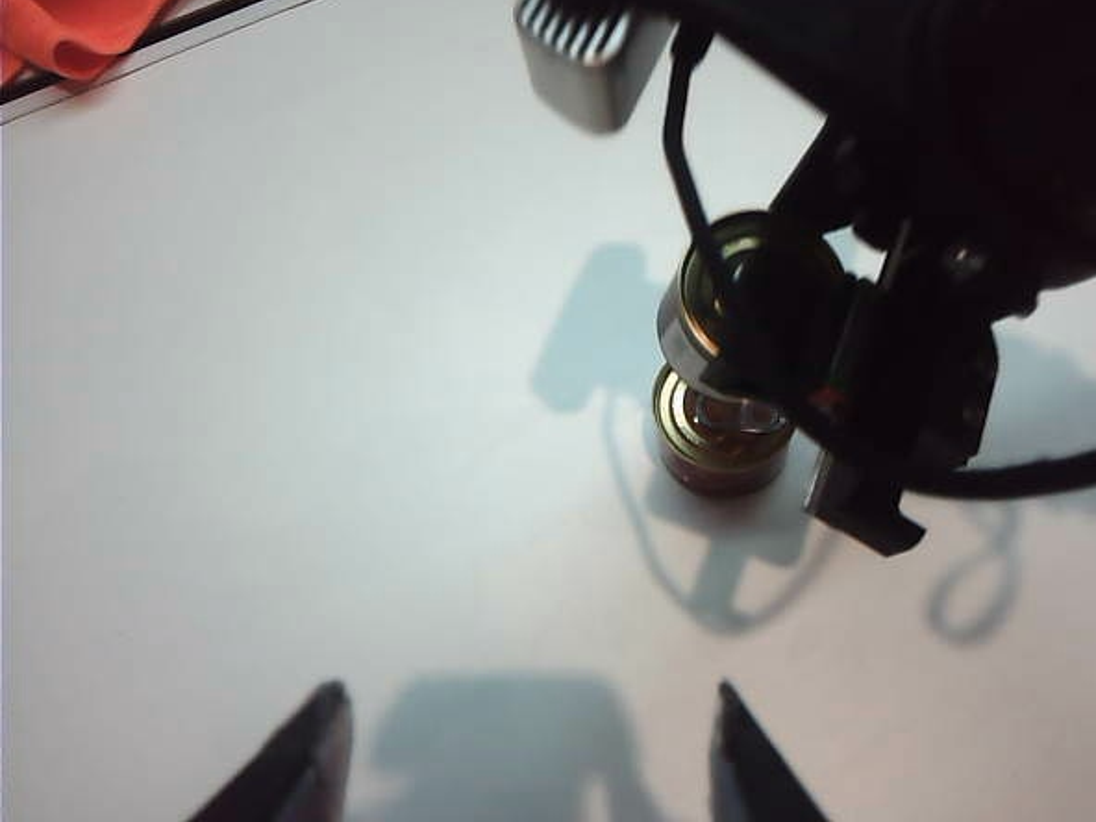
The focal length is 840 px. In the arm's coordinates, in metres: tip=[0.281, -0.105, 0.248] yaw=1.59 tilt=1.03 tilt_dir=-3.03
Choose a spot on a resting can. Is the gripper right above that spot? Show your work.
Resting can: pixel (713, 437)
Spot straight below the gripper: (670, 811)
Error right in the image ≈ 0.021 m
Error up in the image ≈ 0.117 m
Image right, in the arm's axes = (cos(yaw), sin(yaw)) = (cos(1.59), sin(1.59)) = (-0.019, 1.000)
Image up, in the arm's axes = (-sin(yaw), cos(yaw)) = (-1.000, -0.019)
Move = error right × image right + error up × image up = 0.021 × (-0.019, 1.000) + 0.117 × (-1.000, -0.019) = (-0.117, 0.019) m
Target = tip + move = (0.281, -0.105) + (-0.117, 0.019) = (0.164, -0.086) m
Distance to move = √((-0.117)² + 0.019²) = 0.119 m
Lined up (within 0.02 m)? 0.119 ≥ 0.02, so no
